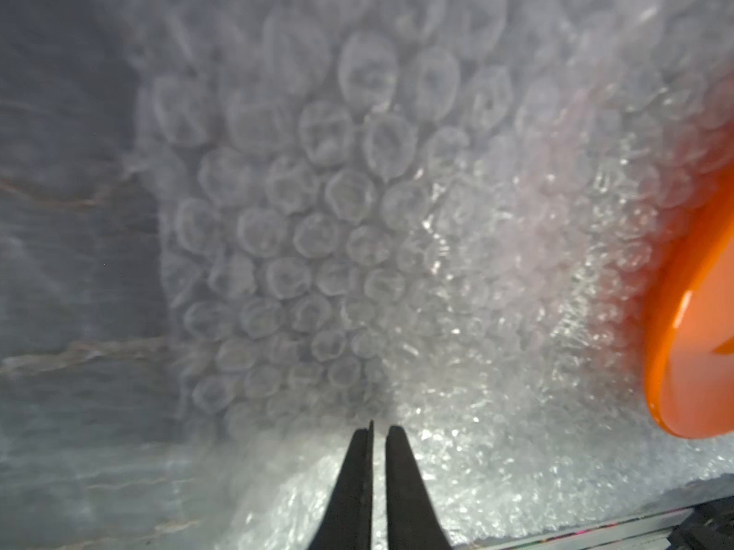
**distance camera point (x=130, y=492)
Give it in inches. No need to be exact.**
4 in.

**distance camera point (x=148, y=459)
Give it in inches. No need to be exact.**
4 in.

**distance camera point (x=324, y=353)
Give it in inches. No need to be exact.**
3 in.

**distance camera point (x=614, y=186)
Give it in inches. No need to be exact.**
3 in.

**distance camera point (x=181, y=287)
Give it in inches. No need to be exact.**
3 in.

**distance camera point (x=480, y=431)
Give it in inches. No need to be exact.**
5 in.

